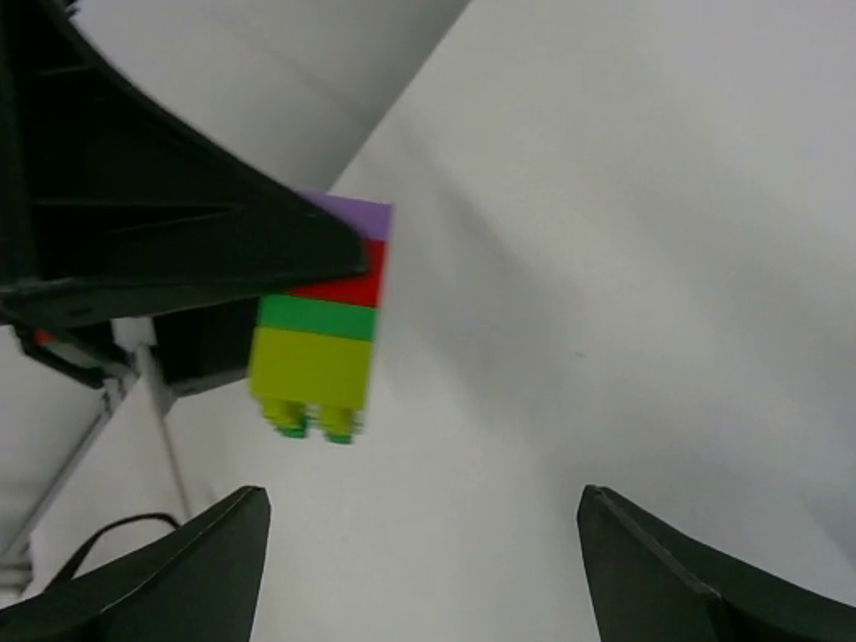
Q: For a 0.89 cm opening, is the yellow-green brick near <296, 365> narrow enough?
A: no
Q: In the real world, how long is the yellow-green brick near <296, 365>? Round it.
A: 3 cm
